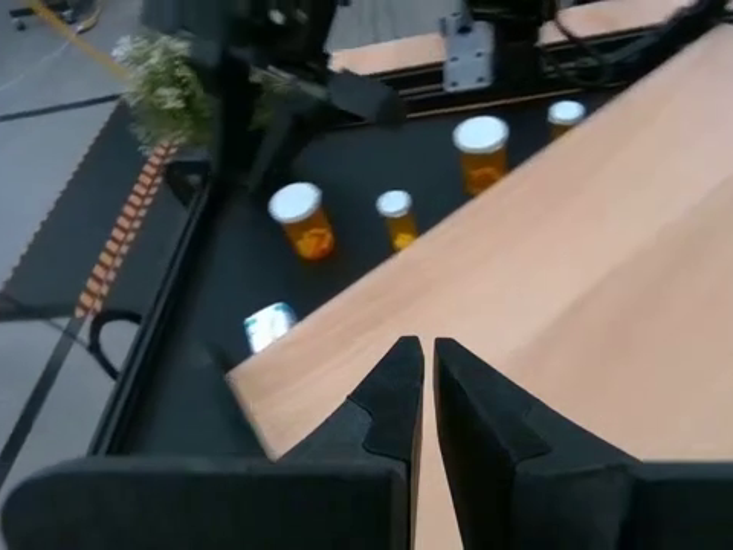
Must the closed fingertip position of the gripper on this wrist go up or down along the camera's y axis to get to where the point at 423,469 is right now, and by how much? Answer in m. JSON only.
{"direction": "down", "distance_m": 0.063}

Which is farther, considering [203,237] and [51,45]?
[51,45]

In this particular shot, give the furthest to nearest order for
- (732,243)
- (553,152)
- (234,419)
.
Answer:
(234,419), (553,152), (732,243)

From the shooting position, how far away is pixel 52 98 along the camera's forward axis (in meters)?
2.917

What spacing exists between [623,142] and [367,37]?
236.5 centimetres

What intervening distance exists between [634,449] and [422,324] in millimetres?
109

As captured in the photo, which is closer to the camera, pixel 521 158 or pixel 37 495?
pixel 37 495

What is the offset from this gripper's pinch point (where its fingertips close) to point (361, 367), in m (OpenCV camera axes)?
(-0.015, 0.026, 0.139)

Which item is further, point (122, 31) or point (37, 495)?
point (122, 31)

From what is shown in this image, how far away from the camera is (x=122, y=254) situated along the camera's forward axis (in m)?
1.878

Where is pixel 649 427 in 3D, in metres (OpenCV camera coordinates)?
(0.115, 0.062, 0.197)

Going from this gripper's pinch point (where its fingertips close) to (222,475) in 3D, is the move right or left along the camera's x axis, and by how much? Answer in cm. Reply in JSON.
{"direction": "left", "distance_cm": 2.3}

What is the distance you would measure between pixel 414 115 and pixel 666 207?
0.387 meters

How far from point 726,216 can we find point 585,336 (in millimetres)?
102

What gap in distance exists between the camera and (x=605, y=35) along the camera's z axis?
0.571 m

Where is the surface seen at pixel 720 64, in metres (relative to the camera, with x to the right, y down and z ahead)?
(0.226, -0.134, 0.308)

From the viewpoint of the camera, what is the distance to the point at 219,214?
1.900ft

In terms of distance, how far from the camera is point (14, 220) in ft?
7.294

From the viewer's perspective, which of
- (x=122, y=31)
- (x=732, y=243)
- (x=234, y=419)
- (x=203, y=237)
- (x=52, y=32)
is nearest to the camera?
(x=732, y=243)

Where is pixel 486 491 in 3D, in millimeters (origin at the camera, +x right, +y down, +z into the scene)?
(17, 31, 69)

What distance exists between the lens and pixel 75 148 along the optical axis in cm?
248.9

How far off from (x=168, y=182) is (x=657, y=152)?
545 millimetres

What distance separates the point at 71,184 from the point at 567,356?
8.403 ft

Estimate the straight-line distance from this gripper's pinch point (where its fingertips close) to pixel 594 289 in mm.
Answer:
165

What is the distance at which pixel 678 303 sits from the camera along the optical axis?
224 mm

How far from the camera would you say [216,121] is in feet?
1.112

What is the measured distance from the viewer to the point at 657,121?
0.294m
